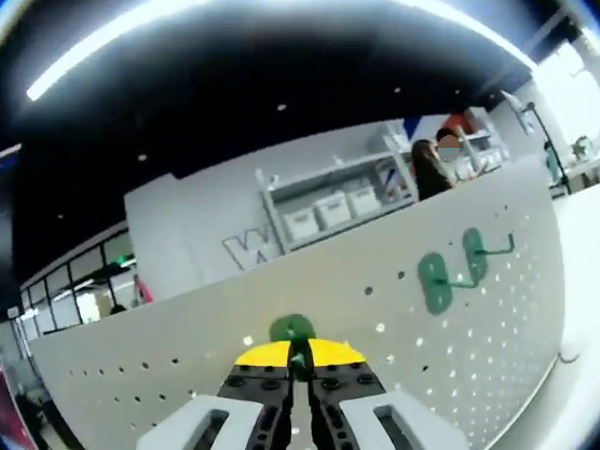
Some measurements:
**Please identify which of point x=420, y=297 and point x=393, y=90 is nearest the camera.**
Point x=420, y=297

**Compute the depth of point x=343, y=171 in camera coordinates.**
249 cm

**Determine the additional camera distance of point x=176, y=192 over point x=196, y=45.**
132 cm

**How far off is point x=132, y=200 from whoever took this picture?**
248 cm

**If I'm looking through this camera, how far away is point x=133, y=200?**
248 cm

